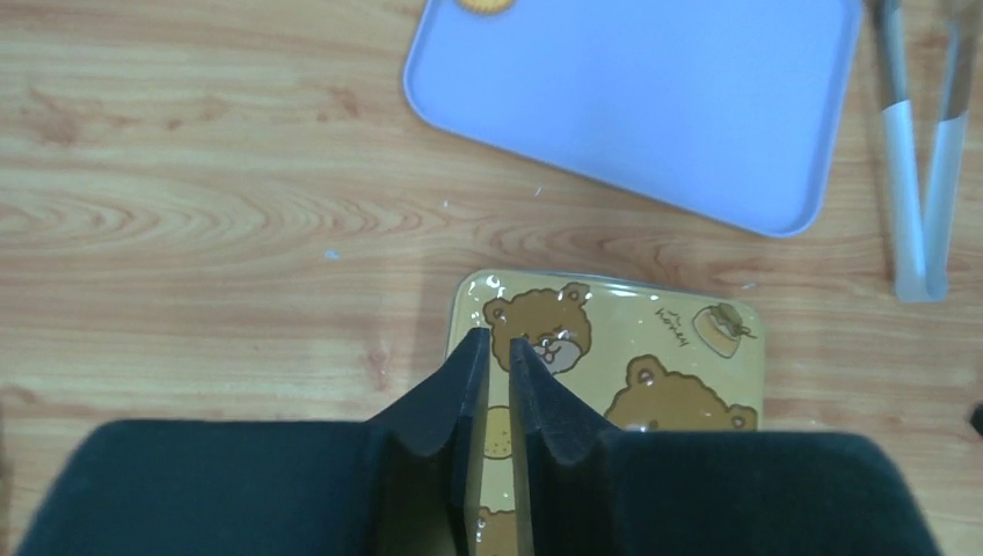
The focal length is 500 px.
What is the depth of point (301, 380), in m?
0.32
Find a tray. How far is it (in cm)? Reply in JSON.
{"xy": [670, 97], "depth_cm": 36.4}
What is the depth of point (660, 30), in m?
0.37
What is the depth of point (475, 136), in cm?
34.5
